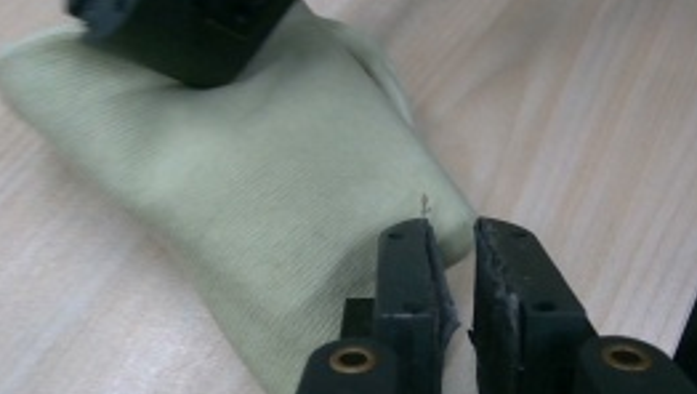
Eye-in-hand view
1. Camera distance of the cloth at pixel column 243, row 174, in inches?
3.8
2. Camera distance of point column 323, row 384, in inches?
2.4
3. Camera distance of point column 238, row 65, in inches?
3.7
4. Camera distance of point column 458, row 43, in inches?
5.8
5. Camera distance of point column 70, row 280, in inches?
4.9
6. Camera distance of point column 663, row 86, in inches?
5.6
